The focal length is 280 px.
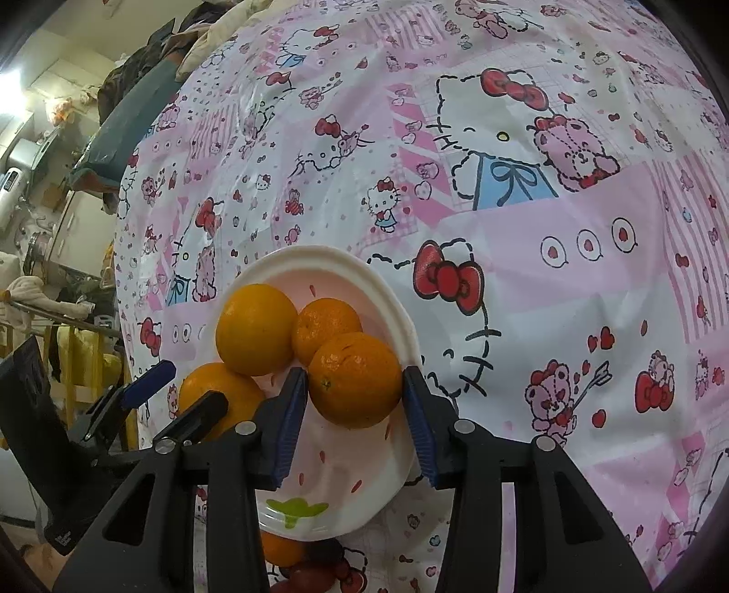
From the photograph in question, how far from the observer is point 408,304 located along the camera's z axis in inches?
5.95

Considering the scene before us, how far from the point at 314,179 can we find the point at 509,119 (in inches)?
6.11

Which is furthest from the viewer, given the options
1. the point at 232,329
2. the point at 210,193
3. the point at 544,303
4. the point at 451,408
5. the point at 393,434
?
the point at 210,193

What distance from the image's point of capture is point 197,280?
25.8cm

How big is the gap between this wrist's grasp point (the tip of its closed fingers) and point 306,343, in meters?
0.040

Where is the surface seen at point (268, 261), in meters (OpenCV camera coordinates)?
(-0.062, -0.031, 0.197)

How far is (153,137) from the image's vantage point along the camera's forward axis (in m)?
0.328

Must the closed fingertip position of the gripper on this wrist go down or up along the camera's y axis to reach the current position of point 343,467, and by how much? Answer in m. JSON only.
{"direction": "down", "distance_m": 0.064}

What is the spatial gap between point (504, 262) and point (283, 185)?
18.4 cm

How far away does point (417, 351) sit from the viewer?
12.8cm

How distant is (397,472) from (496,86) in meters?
0.256

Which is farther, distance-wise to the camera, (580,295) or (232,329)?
(232,329)

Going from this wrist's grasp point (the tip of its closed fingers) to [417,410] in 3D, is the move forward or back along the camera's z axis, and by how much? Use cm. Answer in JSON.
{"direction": "back", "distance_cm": 4.0}

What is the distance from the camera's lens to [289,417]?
0.271ft

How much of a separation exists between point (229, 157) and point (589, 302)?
38.6cm

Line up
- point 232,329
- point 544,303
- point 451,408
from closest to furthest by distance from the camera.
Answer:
point 451,408, point 544,303, point 232,329

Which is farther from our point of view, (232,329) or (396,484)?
(232,329)

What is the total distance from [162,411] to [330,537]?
9.39 inches

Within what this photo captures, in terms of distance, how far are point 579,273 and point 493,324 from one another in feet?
0.172

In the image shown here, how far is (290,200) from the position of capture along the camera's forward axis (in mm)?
215

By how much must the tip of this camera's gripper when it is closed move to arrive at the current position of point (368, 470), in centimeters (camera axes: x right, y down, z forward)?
(0.7, 5.6, 0.8)

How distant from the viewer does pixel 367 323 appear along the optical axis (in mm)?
159

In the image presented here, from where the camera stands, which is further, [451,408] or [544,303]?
[544,303]

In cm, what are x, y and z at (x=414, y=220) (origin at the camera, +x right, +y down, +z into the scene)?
(3.6, -4.9, 15.9)

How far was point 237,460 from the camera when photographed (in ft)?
0.200

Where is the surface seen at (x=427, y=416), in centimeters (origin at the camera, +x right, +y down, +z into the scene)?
(2.3, 3.6, 8.2)

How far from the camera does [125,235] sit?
1.140ft
